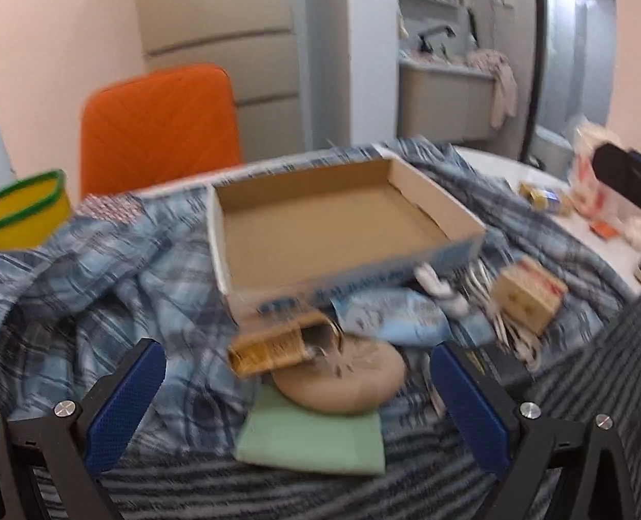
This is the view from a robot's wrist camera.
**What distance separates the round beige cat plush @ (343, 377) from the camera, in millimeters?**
173

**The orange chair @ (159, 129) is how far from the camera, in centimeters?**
47.5

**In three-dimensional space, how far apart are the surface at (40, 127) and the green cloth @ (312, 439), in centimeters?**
177.2

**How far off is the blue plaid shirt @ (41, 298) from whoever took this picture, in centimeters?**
16.5

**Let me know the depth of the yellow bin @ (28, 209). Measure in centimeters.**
24.8

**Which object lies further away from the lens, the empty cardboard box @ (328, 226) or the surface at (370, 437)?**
empty cardboard box @ (328, 226)

